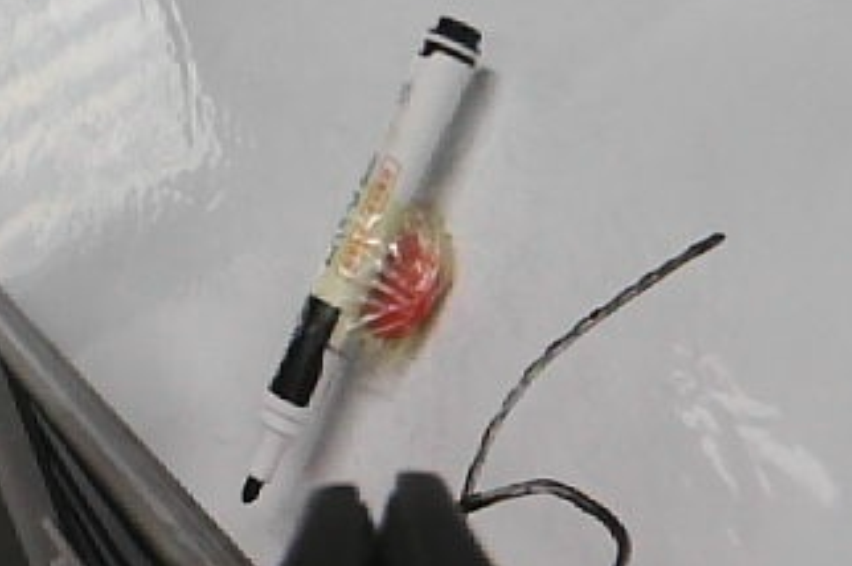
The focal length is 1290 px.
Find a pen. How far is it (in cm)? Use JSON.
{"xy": [305, 374], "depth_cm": 33.7}
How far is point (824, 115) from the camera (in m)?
0.271
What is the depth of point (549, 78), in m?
0.335
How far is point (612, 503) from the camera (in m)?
0.284
